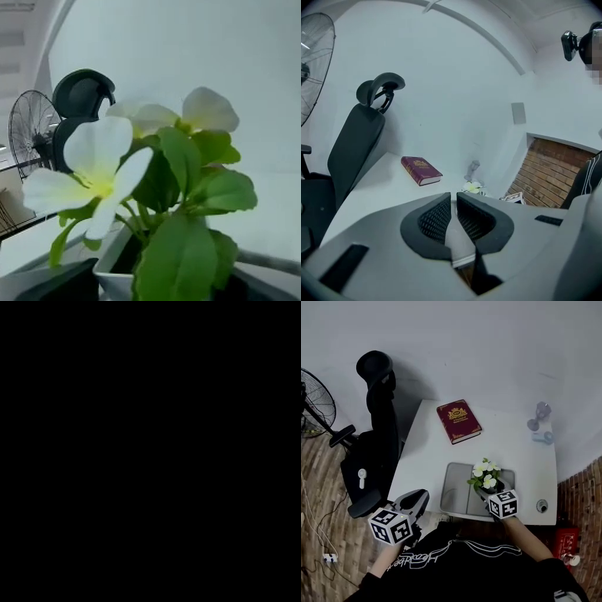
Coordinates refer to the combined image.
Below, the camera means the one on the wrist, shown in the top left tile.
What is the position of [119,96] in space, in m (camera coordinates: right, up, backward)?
(-0.156, 0.275, -0.795)

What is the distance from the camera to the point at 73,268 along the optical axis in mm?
72

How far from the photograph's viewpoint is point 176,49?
51.8 cm

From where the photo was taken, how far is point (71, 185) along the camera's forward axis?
0.09 metres

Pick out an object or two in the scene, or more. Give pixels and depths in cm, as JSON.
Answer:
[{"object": "pot", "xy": [118, 281], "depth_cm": 6.8}]

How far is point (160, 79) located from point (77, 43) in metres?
0.88

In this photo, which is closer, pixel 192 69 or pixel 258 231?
pixel 258 231

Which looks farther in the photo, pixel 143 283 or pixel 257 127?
pixel 257 127

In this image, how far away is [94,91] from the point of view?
1.843 feet

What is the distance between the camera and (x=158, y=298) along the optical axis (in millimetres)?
47

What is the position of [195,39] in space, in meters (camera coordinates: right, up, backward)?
(0.137, 0.362, -0.462)

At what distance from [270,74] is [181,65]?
28.2 cm

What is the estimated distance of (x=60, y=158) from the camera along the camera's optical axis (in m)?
0.37

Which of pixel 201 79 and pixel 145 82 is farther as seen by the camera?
pixel 145 82

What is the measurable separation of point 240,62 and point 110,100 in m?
0.44

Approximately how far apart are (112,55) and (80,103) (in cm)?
39.9

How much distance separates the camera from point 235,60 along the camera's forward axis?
1.290 ft

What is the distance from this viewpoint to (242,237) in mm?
165
